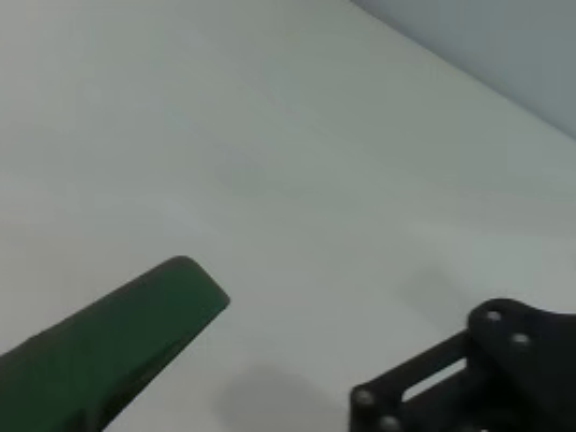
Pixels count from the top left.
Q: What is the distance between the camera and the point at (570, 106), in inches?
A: 35.5in
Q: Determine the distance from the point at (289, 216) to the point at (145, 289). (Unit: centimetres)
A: 28.9cm
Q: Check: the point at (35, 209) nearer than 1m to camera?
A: yes
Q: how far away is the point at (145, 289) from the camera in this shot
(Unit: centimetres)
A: 27.8cm
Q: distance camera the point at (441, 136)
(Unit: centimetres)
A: 77.1cm
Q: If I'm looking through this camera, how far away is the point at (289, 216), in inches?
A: 22.2in
